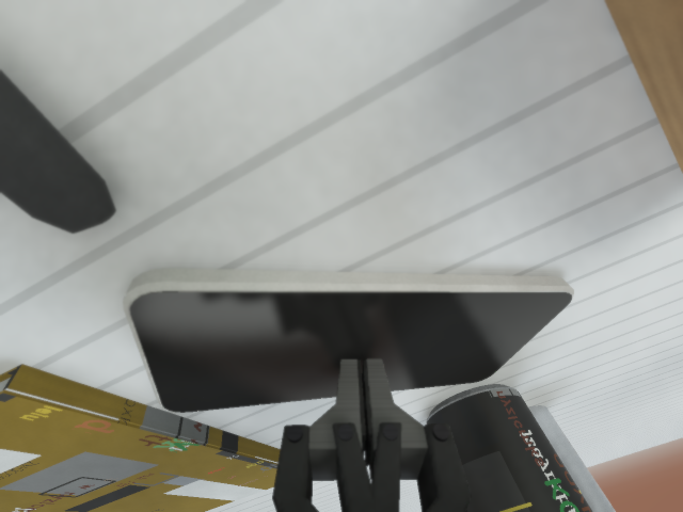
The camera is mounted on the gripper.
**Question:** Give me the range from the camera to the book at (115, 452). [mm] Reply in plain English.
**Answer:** In this image, the depth of the book at (115, 452) is roughly 134 mm.

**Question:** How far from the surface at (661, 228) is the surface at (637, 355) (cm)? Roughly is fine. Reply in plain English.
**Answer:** The distance of the surface at (637, 355) from the surface at (661, 228) is about 15 cm.

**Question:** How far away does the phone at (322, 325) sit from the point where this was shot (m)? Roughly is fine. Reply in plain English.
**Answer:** Looking through the camera, the phone at (322, 325) is about 0.10 m away.

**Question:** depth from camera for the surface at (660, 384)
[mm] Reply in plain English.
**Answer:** The surface at (660, 384) appears at a camera distance of 287 mm.

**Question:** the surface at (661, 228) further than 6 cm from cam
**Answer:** Yes.

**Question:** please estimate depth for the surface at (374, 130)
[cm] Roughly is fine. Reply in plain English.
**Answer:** The surface at (374, 130) sits 7 cm from the camera.

